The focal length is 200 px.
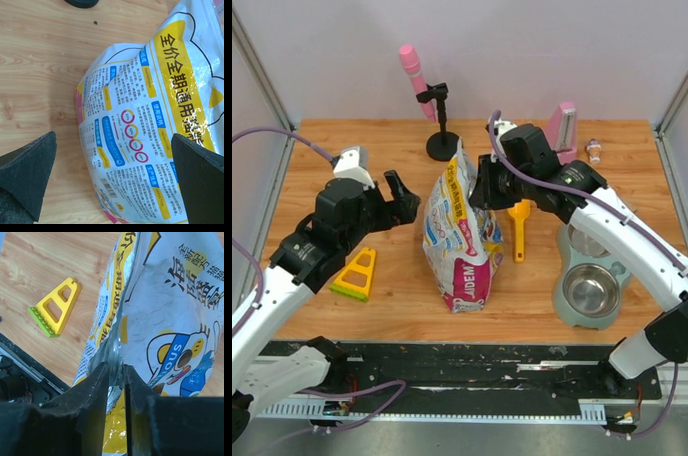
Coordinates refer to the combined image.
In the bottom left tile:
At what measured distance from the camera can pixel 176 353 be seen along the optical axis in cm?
17.8

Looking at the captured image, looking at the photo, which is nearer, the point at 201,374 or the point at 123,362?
the point at 123,362

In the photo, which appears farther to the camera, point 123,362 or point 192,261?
point 192,261

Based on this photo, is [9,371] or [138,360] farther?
[9,371]

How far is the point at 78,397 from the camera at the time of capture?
8.5cm

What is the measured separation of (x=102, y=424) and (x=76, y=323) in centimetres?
38.5

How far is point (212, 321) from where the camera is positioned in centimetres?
20.6

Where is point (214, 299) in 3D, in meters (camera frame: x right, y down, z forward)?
(0.107, -0.047, 0.202)

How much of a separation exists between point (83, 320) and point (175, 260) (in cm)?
33.5

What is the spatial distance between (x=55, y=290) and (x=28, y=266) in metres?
0.129

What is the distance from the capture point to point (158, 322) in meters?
0.156

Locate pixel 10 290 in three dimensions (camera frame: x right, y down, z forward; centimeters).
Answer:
(-28.1, -14.9, 56.9)

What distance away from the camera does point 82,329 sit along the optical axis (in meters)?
0.469

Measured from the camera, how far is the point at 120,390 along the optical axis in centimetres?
15.2

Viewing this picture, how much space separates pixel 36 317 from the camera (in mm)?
498

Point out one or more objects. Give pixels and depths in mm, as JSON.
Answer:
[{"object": "bag", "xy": [171, 325], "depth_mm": 163}]

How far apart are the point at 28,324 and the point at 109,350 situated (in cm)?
46.3

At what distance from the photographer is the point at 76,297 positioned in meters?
0.467
